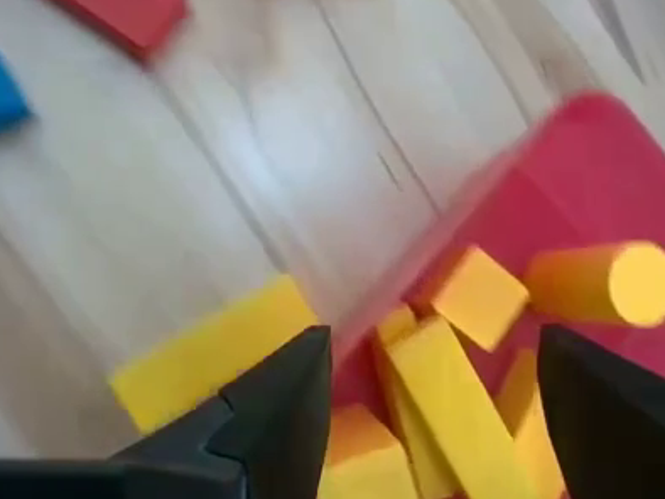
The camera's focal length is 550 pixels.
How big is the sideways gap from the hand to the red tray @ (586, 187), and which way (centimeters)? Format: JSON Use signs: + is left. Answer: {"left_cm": -8.2}
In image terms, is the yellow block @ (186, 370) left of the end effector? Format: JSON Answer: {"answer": true}
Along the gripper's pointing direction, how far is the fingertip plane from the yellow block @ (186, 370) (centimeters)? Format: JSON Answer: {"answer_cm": 7.6}
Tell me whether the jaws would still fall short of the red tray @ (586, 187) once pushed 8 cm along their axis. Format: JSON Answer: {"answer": true}
